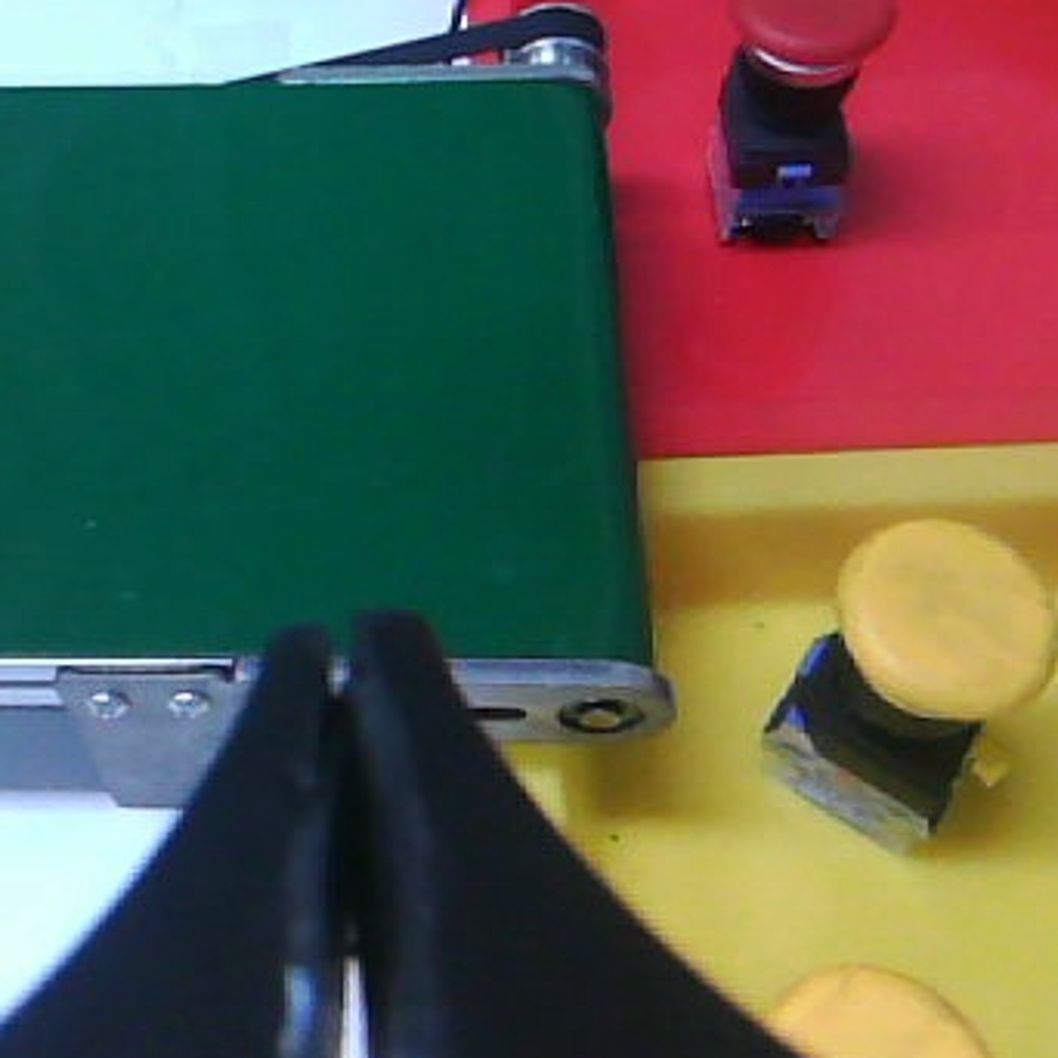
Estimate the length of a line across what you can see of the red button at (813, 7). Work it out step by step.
Real size: about 3.6 cm
Edge pixels: (734, 7), (895, 7)
Apparent size = 895 - 734 = 161 px
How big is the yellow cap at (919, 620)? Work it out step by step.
Real size: about 3.6 cm
Edge pixels: (839, 620), (1056, 620)
Apparent size = 1056 - 839 = 217 px
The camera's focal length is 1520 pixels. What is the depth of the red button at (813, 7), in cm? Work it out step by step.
Depth = focal length * real size / apparent size = 1520 * 3.6 / 161 = 34.0 cm
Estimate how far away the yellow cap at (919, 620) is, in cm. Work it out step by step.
Depth = focal length * real size / apparent size = 1520 * 3.6 / 217 = 25.2 cm
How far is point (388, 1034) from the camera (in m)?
0.064
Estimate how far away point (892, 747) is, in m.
0.296
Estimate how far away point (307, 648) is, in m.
0.107
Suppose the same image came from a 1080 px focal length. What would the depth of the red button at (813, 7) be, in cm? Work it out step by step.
Depth = focal length * real size / apparent size = 1080 * 3.6 / 161 = 24.1 cm
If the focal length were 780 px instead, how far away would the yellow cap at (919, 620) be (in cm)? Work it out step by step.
Depth = focal length * real size / apparent size = 780 * 3.6 / 217 = 12.9 cm
